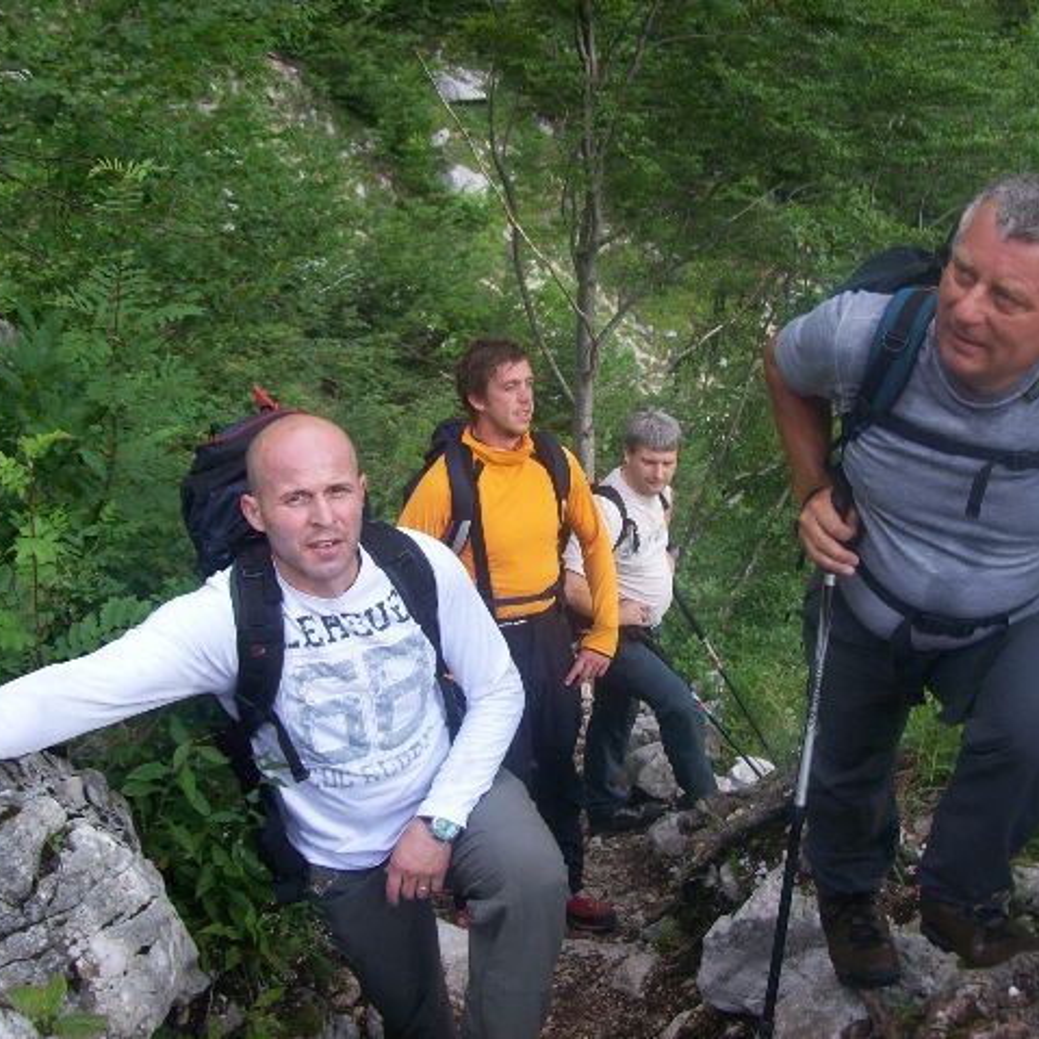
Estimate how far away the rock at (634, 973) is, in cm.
482.4
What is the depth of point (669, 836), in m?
6.156
